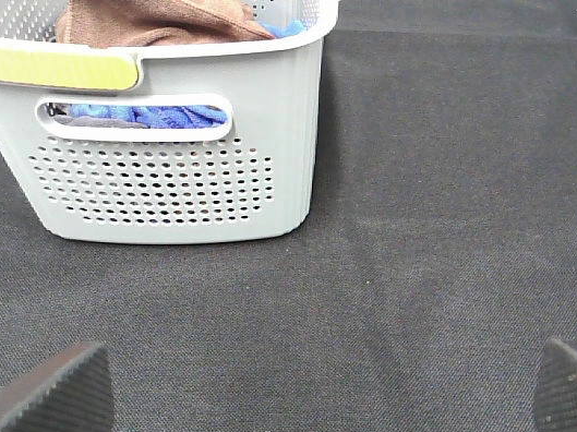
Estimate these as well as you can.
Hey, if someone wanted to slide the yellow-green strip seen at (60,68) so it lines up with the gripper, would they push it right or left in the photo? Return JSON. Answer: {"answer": "right"}
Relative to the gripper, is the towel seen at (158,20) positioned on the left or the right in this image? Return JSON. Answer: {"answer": "left"}
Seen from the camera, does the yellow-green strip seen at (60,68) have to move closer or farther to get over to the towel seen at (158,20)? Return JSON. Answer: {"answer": "farther"}
